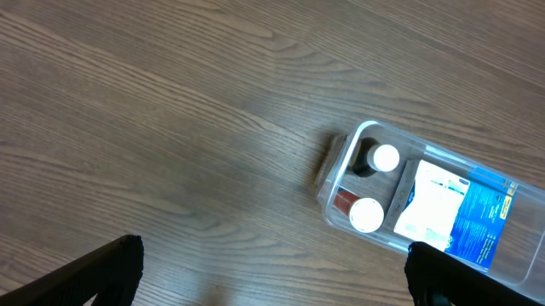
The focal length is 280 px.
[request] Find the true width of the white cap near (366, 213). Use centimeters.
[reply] 3.4 cm.
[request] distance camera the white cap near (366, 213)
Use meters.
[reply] 0.271 m.
